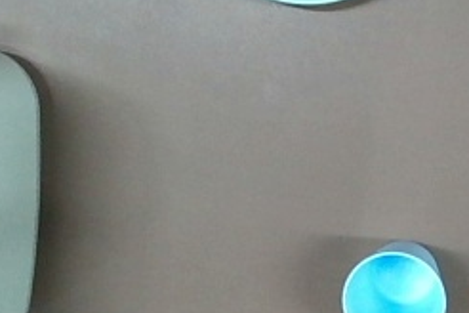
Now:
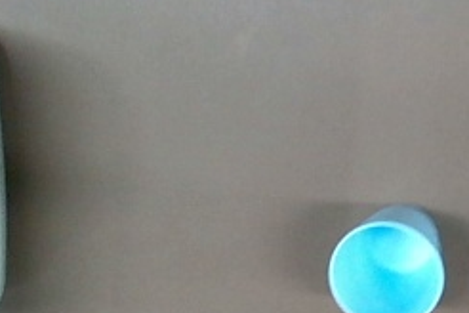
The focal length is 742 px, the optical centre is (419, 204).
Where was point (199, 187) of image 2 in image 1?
[220, 219]
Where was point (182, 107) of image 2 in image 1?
[209, 145]
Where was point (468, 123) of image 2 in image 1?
out of view
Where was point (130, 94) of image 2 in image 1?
[163, 131]
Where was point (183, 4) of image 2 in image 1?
[218, 53]
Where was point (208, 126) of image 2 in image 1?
[233, 163]
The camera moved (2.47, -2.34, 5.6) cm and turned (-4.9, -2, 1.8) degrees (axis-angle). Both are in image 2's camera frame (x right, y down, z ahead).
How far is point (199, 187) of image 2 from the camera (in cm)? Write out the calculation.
Same point in image 1: (220, 219)
Lens distortion: small
Without the rotation = (220, 219) rotated by (4.9, 2, -1.8) degrees = (247, 161)
Shift in x = 247 - 199 = 48 px
Pixels from centre = 247 - 419 = -172 px
Depth = (focal length * move right - pixels from centre * move ahead) / shift = (742 * 2.47 - (-172) * 5.6) / 48 = (1832.74 - (-963.2)) / 48 = 2795.94 / 48 = 58.2 cm
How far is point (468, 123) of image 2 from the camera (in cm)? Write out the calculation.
Same point in image 1: out of view, so can't triangulate
Depth by eye ≈ 55.2 cm
